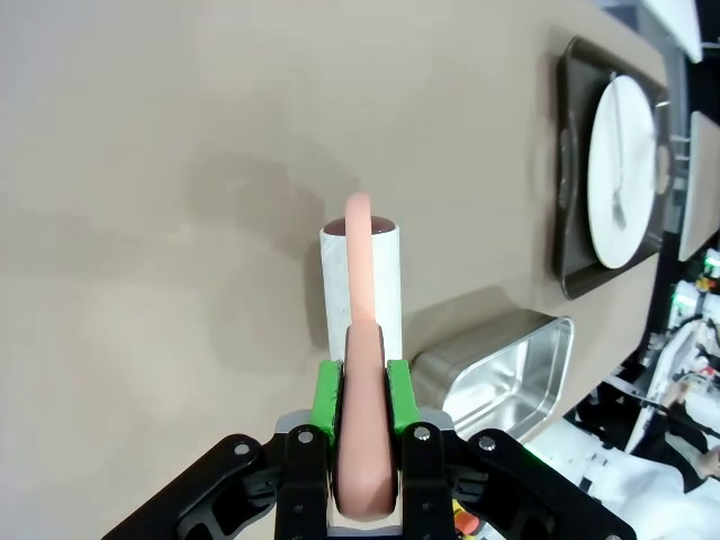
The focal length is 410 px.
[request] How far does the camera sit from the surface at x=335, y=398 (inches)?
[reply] 5 inches.
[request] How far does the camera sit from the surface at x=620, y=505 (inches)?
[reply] 22 inches.
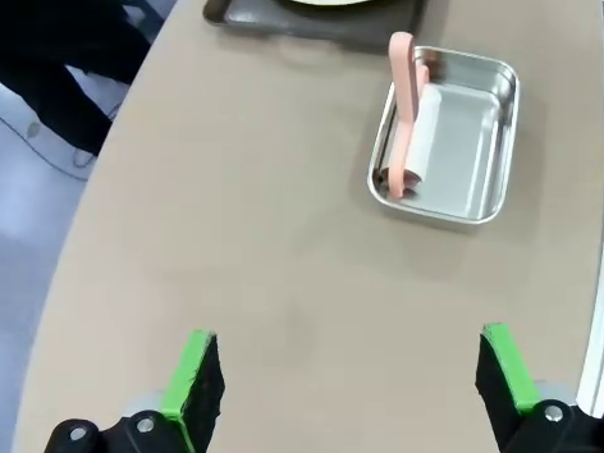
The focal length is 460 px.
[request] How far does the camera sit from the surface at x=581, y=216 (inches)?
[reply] 17 inches.
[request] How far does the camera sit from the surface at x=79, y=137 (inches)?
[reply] 51 inches.
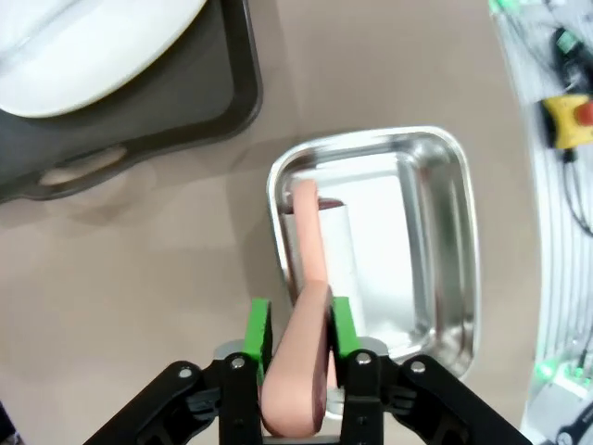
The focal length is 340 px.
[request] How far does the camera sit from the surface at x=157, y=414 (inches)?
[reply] 3 inches.
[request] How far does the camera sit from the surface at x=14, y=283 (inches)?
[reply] 9 inches.
